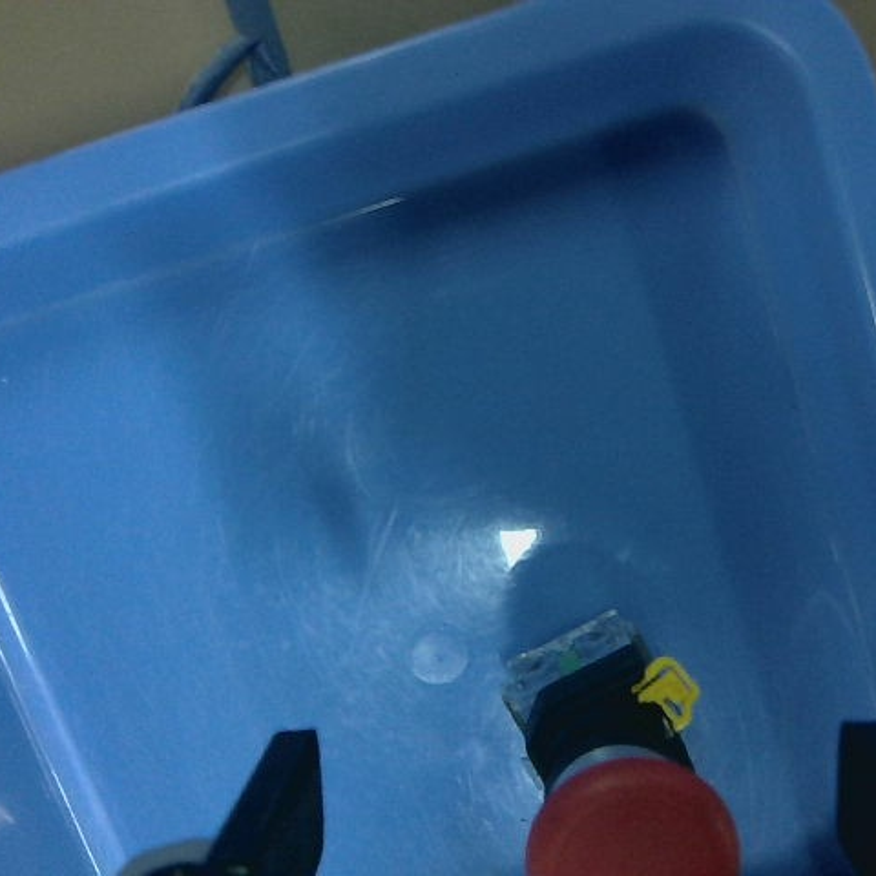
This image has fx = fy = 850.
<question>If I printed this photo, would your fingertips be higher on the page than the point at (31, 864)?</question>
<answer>yes</answer>
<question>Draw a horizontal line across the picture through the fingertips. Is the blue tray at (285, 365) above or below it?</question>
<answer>above</answer>
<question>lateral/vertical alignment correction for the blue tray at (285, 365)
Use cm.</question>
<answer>left by 6.6 cm; up by 7.0 cm</answer>
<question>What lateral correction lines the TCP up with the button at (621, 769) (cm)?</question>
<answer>right by 0.8 cm</answer>
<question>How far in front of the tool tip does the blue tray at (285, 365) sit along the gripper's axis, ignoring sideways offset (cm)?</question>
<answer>approx. 5.2 cm</answer>
